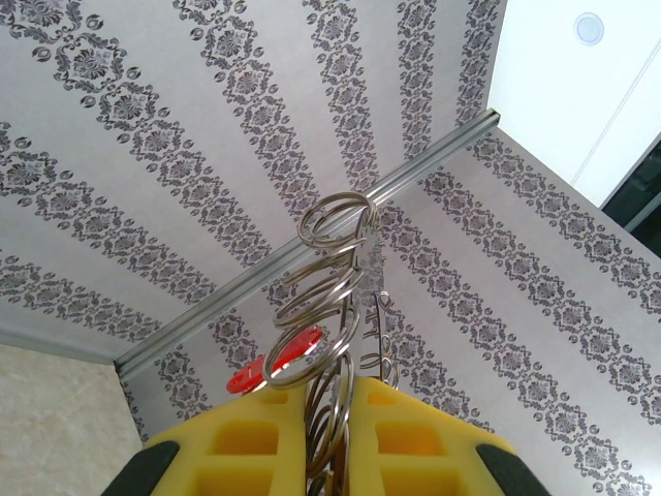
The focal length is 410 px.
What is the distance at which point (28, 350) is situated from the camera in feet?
1.924

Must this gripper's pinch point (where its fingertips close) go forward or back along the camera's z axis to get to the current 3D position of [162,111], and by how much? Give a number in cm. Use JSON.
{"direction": "forward", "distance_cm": 38.5}

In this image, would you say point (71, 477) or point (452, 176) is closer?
point (71, 477)

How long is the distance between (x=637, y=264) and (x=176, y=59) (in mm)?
813

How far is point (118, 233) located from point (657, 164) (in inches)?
95.12

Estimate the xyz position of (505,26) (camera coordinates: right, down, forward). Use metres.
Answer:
(0.338, -0.417, 0.746)

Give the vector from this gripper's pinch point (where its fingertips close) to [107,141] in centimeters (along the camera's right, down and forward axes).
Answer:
(-25.1, -16.2, 37.4)

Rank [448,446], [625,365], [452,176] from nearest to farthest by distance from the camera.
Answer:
[448,446] → [625,365] → [452,176]

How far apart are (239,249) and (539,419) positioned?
598 millimetres

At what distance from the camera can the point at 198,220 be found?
65.5 centimetres

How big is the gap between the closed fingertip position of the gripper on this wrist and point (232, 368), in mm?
755

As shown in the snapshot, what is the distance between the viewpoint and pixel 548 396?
2.202 feet

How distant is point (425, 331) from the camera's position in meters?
0.754

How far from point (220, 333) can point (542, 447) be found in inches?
24.13

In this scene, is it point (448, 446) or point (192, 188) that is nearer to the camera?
point (448, 446)

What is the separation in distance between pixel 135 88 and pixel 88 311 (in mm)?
403

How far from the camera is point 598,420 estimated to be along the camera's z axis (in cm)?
64.4

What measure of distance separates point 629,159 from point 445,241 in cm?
37.2

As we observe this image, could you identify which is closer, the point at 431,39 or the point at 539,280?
the point at 431,39

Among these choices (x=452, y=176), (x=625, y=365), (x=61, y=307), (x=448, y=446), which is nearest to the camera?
(x=448, y=446)

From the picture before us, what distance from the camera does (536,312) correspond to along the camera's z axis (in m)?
0.727

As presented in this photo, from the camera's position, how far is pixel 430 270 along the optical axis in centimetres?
79.7

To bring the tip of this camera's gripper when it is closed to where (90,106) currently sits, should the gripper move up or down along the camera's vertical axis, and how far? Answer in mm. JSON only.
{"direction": "up", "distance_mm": 188}

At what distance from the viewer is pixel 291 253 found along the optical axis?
854 millimetres

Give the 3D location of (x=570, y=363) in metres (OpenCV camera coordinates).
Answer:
(0.420, 0.190, 0.684)

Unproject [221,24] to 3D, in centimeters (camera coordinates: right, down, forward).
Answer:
(-11.2, -24.8, 44.1)

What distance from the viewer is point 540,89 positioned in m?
0.780
